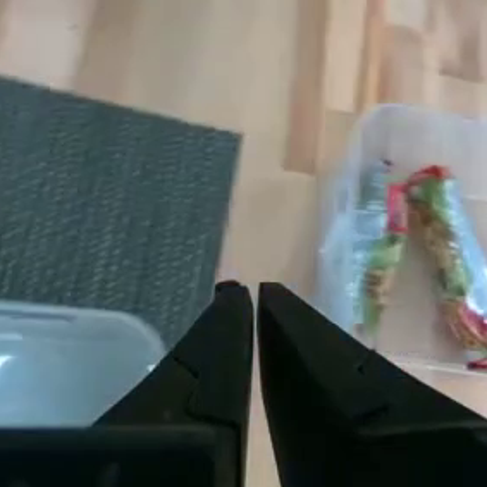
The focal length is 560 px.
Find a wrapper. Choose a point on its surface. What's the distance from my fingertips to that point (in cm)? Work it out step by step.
Where the fingertips would meet: at (267, 315), depth ~ 10.9 cm
Wrapper: at (477, 320), depth ~ 34.2 cm
Forward = object depth - fingertip depth = 34.2 - 10.9 = 23.3 cm
Right of the fingertips ~ 15.2 cm
Down from the fingertips ~ 4.4 cm
Total distance = sqrt(forward**2 + right**2 + down**2) = sqrt(23.3**2 + 15.2**2 + 4.4**2) = 28.2 cm
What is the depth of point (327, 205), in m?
0.374
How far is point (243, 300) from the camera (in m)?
0.096
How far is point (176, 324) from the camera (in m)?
0.335
